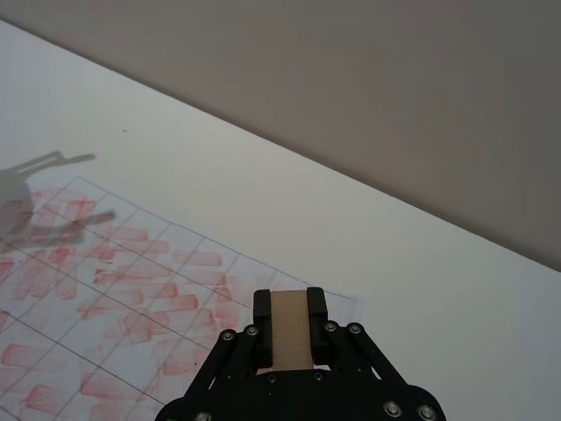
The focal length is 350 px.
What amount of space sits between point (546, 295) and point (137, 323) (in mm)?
318

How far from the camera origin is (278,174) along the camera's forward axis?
34.4cm

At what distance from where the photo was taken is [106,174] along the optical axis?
1.044 feet

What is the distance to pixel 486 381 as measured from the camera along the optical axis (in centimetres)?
23.2

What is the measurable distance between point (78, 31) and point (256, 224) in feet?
1.180

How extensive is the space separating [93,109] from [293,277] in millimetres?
295

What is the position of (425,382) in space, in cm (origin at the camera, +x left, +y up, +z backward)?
(-9.7, -11.4, -22.7)

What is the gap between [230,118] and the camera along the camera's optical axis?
394 millimetres

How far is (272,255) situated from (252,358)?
0.483ft

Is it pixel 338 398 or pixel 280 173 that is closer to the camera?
pixel 338 398

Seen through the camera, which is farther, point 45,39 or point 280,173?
point 45,39

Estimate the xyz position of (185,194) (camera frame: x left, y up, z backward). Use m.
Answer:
(0.085, 0.015, -0.313)

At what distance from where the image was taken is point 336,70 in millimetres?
298

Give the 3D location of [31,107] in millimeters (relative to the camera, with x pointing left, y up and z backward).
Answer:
(269, 112, -371)

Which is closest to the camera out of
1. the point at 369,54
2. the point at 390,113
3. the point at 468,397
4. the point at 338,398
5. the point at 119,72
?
the point at 338,398

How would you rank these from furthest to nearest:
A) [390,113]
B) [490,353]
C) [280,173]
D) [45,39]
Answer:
[45,39] > [280,173] > [390,113] > [490,353]

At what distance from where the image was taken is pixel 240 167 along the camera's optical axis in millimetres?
345

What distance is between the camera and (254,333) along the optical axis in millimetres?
143

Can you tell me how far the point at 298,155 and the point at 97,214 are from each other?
0.653 feet

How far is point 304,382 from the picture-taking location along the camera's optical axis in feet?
0.348

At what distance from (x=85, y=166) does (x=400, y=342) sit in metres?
0.310

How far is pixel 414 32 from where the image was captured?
0.823 ft
